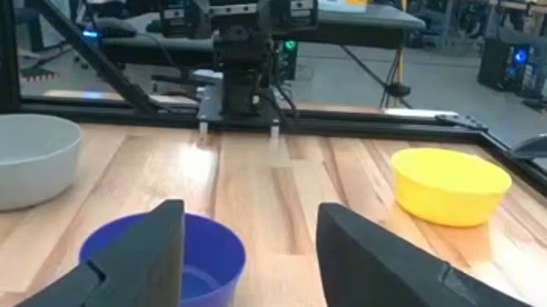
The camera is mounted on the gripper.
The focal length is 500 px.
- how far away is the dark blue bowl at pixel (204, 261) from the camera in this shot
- 15.9 inches from the camera.
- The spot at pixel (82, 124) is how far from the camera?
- It's roughly 29.5 inches from the lens.
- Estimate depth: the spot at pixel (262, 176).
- Roughly 24.3 inches from the viewpoint.
